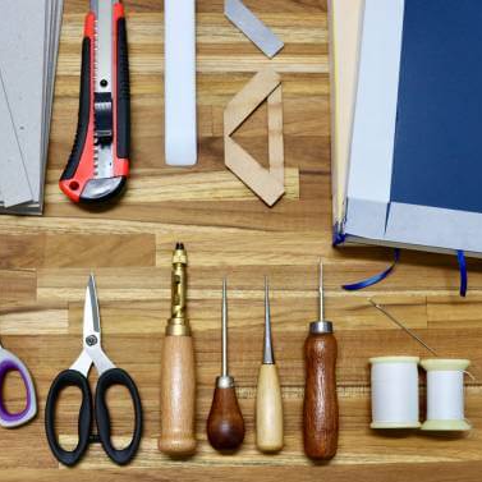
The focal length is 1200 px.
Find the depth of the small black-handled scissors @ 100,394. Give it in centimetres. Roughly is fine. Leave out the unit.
86

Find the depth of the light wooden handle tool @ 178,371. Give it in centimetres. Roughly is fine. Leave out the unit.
86

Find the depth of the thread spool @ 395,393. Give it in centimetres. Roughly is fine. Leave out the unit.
86

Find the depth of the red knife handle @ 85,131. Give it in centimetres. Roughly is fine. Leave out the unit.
89

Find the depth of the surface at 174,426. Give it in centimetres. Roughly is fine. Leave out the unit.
85

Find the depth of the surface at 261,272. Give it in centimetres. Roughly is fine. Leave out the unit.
90

